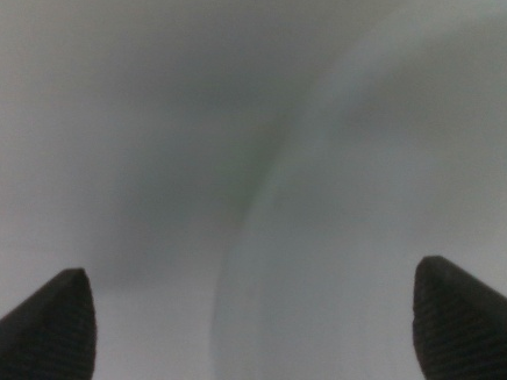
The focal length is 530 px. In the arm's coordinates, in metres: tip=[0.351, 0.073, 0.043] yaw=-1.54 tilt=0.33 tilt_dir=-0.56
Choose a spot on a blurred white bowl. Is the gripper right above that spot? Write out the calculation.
Blurred white bowl: at (449, 136)
Spot straight below the gripper: (243, 286)
Error right in the picture ≈ 0.057 m
Error up in the picture ≈ 0.036 m
Picture right, in the arm's axes = (cos(yaw), sin(yaw)) = (cos(-1.54), sin(-1.54)) = (0.031, -1.000)
Picture up, in the arm's axes = (-sin(yaw), cos(yaw)) = (1.000, 0.031)
Move = error right × picture right + error up × picture up = 0.057 × (0.031, -1.000) + 0.036 × (1.000, 0.031) = (0.038, -0.056) m
Goal = tip + move = (0.351, 0.073) + (0.038, -0.056) = (0.389, 0.017) m
Distance to move = √(0.038² + (-0.056)²) = 0.068 m
Lined up (within 0.02 m)? 0.068 ≥ 0.02, so no
